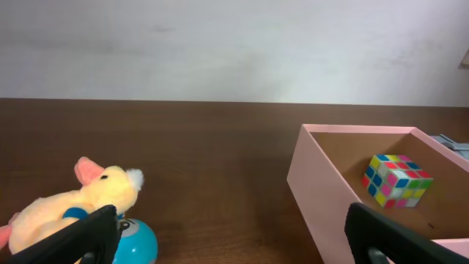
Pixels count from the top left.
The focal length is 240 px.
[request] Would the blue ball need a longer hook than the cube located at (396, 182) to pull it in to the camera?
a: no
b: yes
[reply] a: no
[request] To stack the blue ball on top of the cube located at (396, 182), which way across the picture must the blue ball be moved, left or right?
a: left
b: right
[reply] b: right
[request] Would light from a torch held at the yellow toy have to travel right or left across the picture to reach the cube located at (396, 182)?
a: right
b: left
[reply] a: right
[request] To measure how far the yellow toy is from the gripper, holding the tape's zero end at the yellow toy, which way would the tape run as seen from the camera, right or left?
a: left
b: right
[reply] b: right
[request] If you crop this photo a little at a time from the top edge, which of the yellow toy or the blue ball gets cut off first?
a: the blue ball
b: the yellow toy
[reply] b: the yellow toy
